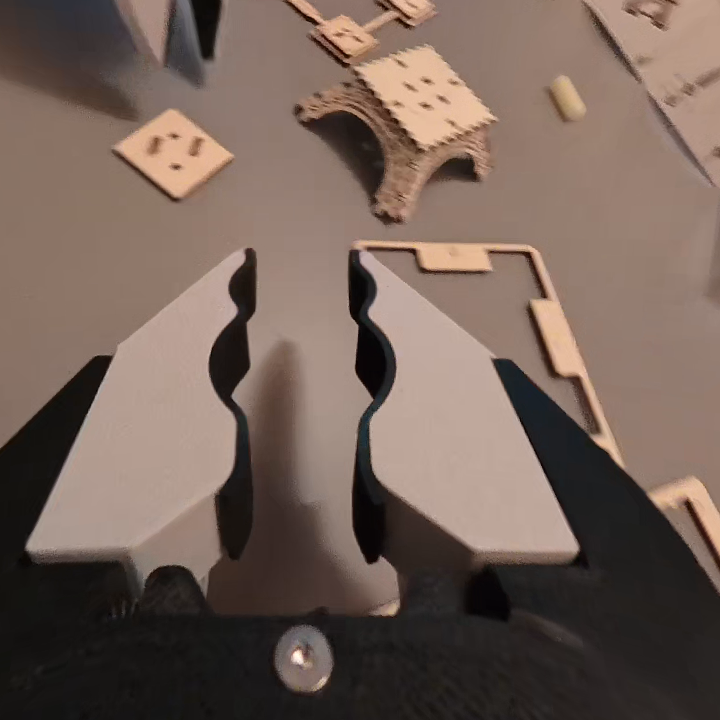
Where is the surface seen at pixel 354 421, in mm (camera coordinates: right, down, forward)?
(-3, 20, 182)

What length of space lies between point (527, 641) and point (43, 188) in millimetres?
188

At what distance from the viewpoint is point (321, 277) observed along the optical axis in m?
0.196

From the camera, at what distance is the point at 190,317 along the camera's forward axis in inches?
3.92

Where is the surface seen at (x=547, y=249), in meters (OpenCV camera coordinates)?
(0.086, -0.054, 0.249)

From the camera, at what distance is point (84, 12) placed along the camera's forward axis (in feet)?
0.635

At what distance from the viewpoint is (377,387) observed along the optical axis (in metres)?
0.104

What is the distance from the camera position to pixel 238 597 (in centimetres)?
15.1

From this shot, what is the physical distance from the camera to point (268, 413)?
0.171m

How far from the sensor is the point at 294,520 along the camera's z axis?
16.3 centimetres

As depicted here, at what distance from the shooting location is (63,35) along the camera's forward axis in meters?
0.186

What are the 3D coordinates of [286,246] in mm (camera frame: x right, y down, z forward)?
(-30, -45, 194)

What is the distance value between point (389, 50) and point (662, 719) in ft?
0.929

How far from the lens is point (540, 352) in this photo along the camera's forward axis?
225 mm
